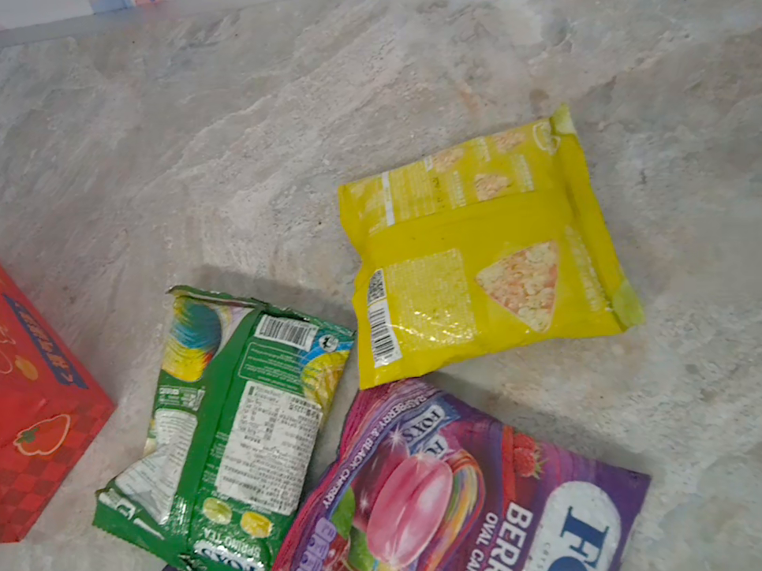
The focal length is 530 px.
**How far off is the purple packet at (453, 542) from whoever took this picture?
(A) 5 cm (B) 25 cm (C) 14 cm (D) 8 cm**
B

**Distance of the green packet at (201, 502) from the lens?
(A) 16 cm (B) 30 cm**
B

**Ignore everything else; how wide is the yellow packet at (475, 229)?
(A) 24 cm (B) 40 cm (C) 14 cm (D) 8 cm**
C

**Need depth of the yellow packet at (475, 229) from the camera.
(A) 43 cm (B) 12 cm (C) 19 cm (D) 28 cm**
D

